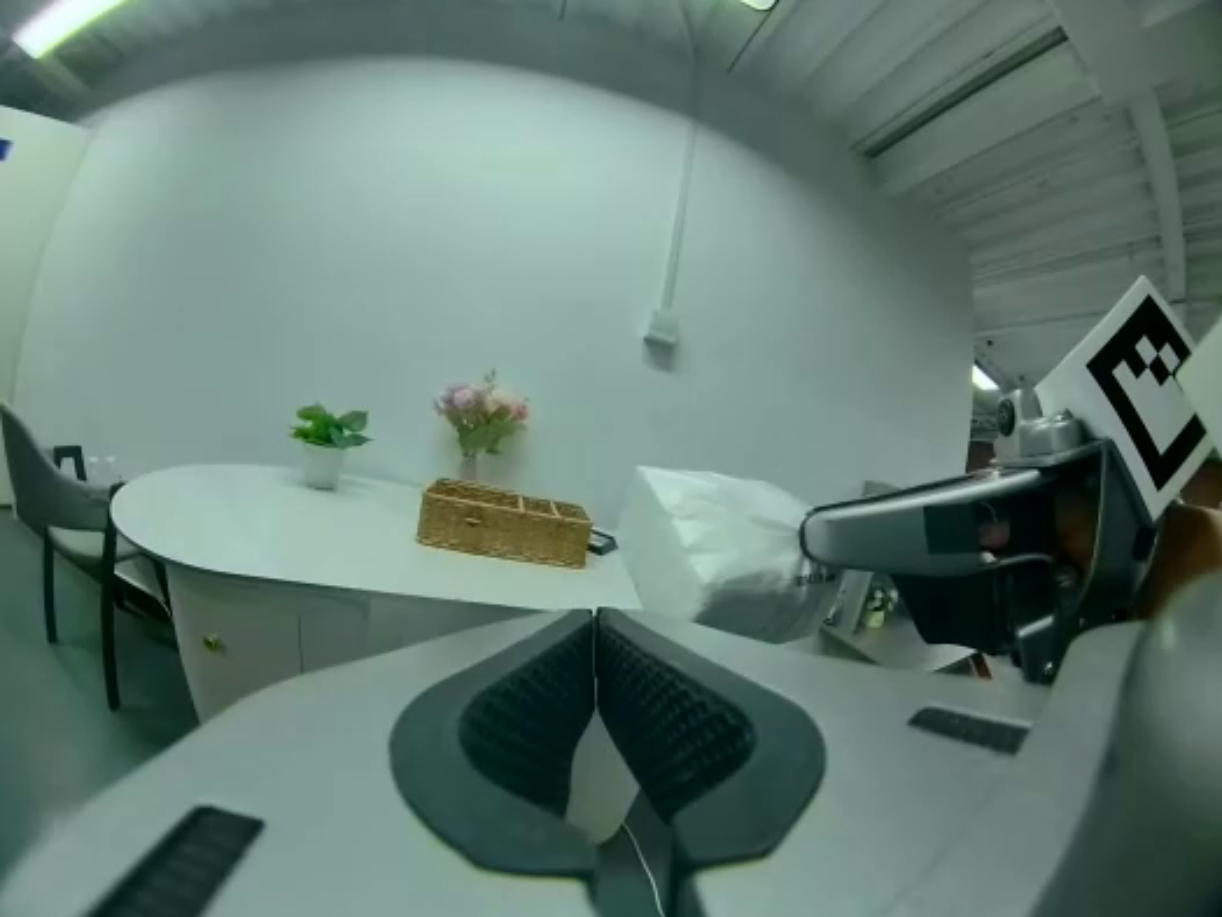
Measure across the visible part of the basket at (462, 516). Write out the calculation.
Actual size ~ 30.5 cm
Edge pixels: (420, 509), (588, 539)
Apparent size = sqrt((588 - 420)**2 + (539 - 509)**2) = 171 px
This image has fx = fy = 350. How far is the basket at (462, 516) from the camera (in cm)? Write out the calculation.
Distance from the camera = focal length * actual size / apparent size = 350 * 30.5 / 171 = 62.4 cm
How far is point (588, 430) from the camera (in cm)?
101.2
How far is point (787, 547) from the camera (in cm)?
15.1
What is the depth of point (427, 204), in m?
0.871
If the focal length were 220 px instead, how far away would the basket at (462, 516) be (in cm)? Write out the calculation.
Distance from the camera = focal length * actual size / apparent size = 220 * 30.5 / 171 = 39.2 cm
